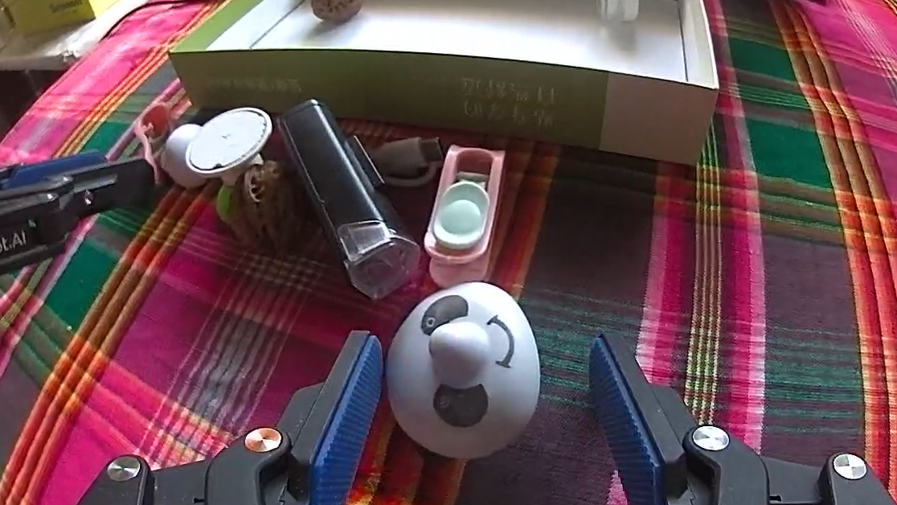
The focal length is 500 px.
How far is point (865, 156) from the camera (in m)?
0.168
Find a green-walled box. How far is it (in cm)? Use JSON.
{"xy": [405, 82], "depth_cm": 17.6}
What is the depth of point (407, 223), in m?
0.163
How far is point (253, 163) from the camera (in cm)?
15.3
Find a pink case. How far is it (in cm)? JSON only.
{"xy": [465, 215], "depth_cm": 13.5}
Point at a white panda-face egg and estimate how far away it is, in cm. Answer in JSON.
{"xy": [463, 375], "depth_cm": 10.6}
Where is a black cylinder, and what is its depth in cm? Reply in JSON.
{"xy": [349, 195], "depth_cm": 13.4}
